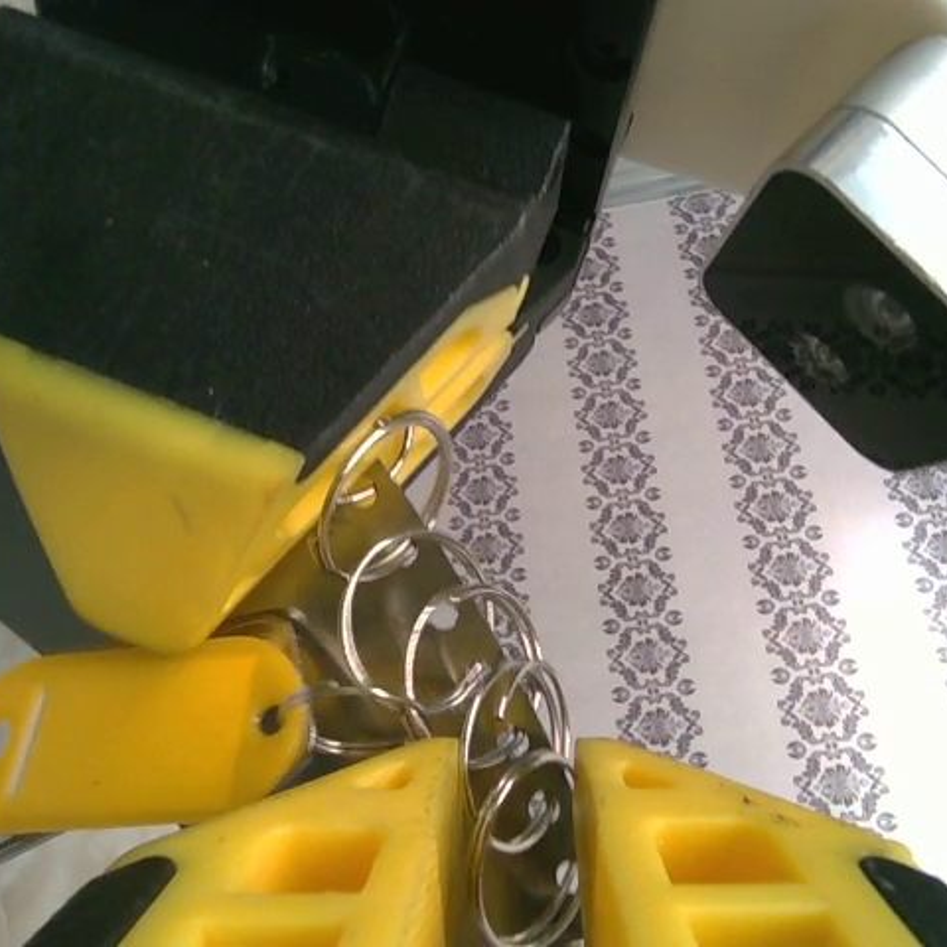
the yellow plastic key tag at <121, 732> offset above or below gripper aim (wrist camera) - Up by 0.8 centimetres.
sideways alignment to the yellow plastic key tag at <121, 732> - Left by 4.6 centimetres.
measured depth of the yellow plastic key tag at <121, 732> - 8.9 centimetres.
